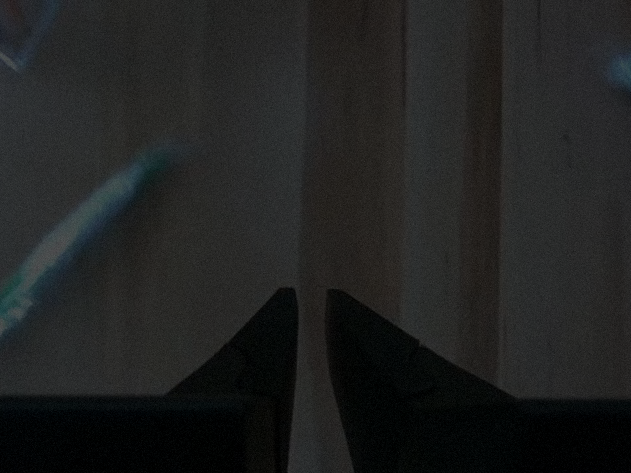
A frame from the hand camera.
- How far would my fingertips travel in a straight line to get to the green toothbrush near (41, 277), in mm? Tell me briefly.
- The green toothbrush near (41, 277) lies roughly 115 mm from the fingertips.
